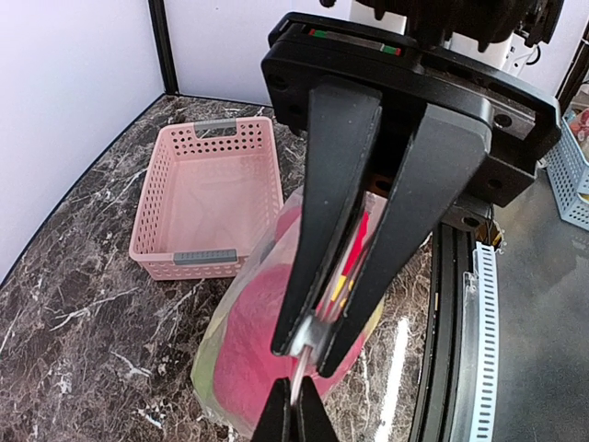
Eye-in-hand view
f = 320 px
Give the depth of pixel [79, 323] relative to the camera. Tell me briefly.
I'd estimate 38.8 cm.
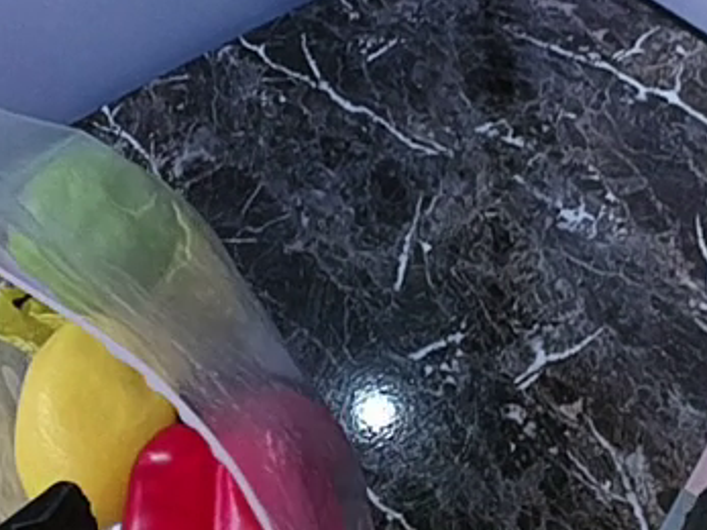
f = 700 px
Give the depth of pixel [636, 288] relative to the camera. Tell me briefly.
I'd estimate 45.3 cm.
